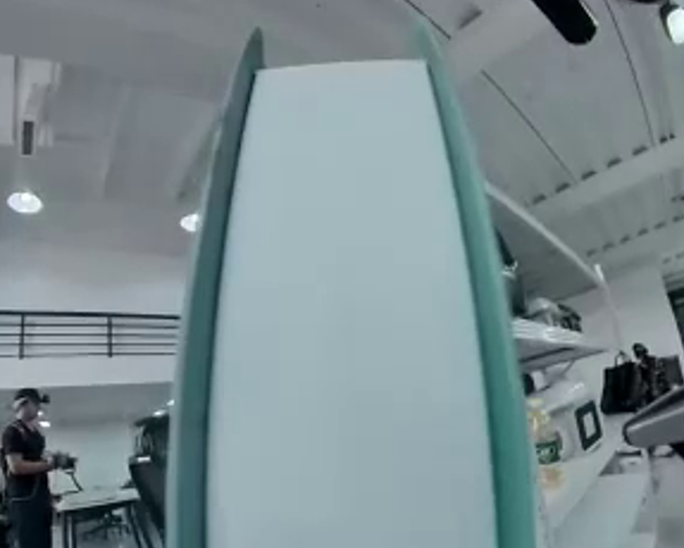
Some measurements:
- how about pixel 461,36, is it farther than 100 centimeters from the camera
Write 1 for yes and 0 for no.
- 1
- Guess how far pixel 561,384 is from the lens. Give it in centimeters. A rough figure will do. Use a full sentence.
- The range from the camera to pixel 561,384 is 116 centimeters.
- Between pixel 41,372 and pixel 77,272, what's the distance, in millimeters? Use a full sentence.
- Pixel 77,272 lies at a distance from pixel 41,372 of about 1956 millimeters.
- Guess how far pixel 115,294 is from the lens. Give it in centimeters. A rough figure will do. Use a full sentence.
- The distance from the camera to pixel 115,294 is 625 centimeters.
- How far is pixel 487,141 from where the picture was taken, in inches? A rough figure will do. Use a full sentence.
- Along the camera's viewing axis, pixel 487,141 is 94 inches out.
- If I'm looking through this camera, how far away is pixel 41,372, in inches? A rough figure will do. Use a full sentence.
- The distance from the camera to pixel 41,372 is 192 inches.
